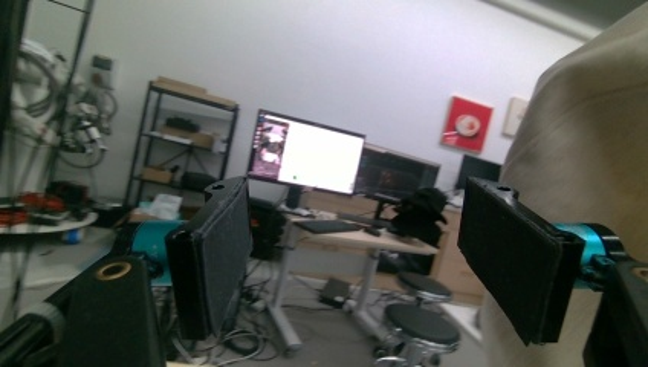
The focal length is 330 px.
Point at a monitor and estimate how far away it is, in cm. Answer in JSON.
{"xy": [309, 153], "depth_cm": 183.7}
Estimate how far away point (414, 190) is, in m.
2.15
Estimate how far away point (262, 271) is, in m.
2.67
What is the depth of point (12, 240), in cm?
206.1
